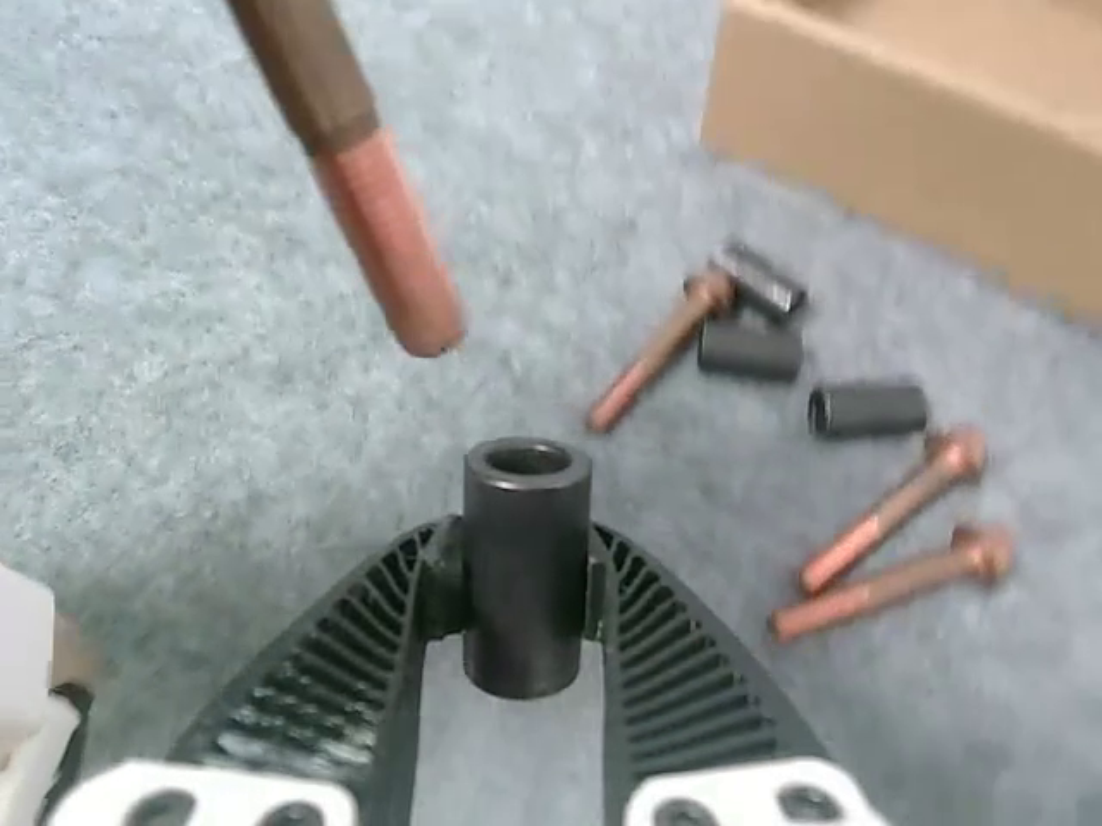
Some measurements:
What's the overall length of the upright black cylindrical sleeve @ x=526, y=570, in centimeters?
4.2 centimeters
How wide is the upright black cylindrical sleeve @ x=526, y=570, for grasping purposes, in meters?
0.019 meters
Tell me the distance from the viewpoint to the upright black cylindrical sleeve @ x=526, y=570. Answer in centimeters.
11.8 centimeters
